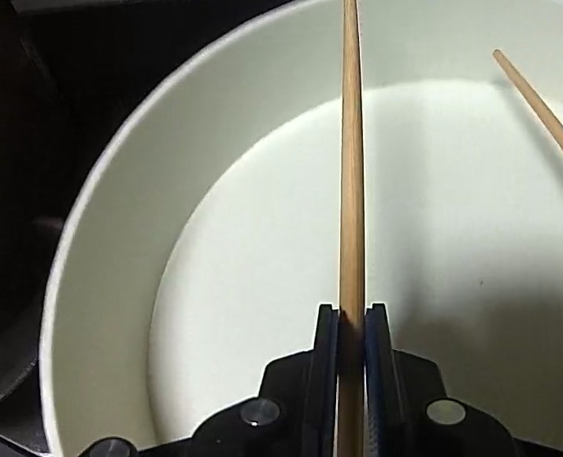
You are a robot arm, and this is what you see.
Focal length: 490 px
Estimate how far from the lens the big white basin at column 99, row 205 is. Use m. 0.164 metres.
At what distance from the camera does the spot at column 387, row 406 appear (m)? 0.082 metres.
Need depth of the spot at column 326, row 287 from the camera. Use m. 0.190 metres.
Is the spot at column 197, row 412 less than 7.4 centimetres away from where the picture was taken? No.
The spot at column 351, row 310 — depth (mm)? 127 millimetres.
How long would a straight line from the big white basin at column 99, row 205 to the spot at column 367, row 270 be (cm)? 10.6 centimetres.
